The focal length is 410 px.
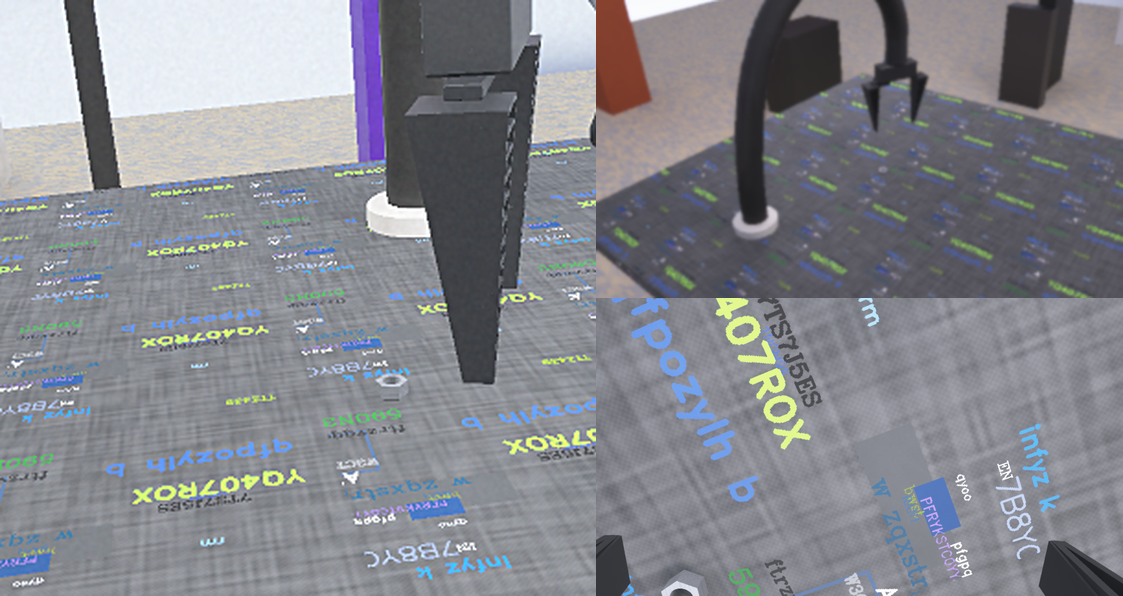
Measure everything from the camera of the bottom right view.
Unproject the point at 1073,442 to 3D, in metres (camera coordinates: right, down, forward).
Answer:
(0.088, -0.002, 0.167)

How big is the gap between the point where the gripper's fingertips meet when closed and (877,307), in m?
0.096

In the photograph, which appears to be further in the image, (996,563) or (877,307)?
(996,563)

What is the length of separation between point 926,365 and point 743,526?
10.4 cm

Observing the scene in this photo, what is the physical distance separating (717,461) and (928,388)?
0.299ft

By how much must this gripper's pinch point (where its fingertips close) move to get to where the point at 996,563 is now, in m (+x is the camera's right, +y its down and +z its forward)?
(0.067, 0.025, 0.088)

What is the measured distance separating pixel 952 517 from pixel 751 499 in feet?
0.286

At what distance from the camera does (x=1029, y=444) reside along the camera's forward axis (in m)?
0.167

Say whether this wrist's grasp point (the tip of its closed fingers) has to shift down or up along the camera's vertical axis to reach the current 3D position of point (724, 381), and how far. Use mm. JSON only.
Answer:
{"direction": "up", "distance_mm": 53}

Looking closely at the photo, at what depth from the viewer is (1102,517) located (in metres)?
0.178

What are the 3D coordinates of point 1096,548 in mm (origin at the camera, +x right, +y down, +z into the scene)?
(107, 46, 183)

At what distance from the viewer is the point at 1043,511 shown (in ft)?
0.581

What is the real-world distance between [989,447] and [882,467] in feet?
0.146

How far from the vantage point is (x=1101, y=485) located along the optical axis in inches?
6.83

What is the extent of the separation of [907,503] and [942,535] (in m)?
0.023

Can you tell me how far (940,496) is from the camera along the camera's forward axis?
6.86 inches

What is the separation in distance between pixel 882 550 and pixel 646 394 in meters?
0.118

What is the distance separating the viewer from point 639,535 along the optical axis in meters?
0.179

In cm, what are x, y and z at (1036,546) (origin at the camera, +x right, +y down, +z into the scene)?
(8.0, 4.5, 18.3)

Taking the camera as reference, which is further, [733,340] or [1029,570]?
[1029,570]

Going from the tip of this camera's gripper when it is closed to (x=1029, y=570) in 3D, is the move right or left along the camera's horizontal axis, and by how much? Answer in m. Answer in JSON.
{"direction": "right", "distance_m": 0.083}

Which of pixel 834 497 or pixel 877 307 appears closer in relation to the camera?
pixel 877 307

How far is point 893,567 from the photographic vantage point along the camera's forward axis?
185 mm

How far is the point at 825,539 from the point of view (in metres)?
0.180

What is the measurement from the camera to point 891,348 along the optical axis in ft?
0.507
